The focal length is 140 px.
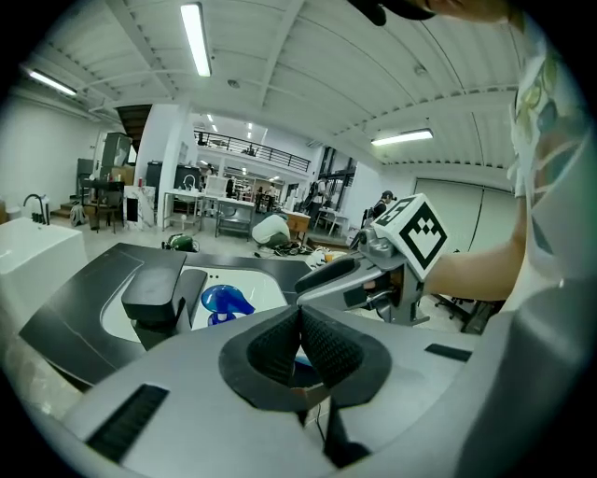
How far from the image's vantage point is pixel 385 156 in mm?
3538

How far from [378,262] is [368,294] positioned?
3.7 cm

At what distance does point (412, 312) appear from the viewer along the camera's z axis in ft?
0.474

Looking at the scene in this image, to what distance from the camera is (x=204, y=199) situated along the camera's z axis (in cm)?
280.0

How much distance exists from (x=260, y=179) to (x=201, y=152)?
2493 mm

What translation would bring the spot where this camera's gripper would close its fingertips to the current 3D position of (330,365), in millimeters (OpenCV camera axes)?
(12, 28, -39)

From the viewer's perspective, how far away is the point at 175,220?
247.7cm

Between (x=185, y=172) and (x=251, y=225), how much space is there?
1964 mm

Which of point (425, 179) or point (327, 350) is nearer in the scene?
point (327, 350)

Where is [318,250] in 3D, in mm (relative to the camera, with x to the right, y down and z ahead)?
(308, 195, 2210)

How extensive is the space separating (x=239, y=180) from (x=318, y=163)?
309.3cm

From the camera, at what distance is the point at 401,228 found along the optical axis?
0.392 feet

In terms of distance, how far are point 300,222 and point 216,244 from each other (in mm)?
1968

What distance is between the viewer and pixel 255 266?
57.1 cm

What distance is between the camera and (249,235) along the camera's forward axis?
313.5 cm

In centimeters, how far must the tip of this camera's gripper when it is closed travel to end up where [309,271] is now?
55.3

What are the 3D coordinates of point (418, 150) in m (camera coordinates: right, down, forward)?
(2.999, -2.208, 2.580)

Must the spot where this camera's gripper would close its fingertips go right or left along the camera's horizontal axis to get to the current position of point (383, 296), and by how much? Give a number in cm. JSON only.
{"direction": "right", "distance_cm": 9.2}

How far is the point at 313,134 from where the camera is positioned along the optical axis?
10.329 ft

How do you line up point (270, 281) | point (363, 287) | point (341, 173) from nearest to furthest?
point (363, 287) → point (270, 281) → point (341, 173)

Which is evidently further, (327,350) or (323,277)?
(323,277)

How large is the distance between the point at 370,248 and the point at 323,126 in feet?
13.239

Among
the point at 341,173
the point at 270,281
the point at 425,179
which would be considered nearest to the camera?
the point at 270,281

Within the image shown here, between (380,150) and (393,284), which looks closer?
(393,284)

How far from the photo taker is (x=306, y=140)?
4.792 meters

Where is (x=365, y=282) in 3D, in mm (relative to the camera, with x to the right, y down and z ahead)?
(70, 47, 138)

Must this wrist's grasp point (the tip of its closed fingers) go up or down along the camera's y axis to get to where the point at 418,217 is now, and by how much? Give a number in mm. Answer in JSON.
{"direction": "up", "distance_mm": 74}
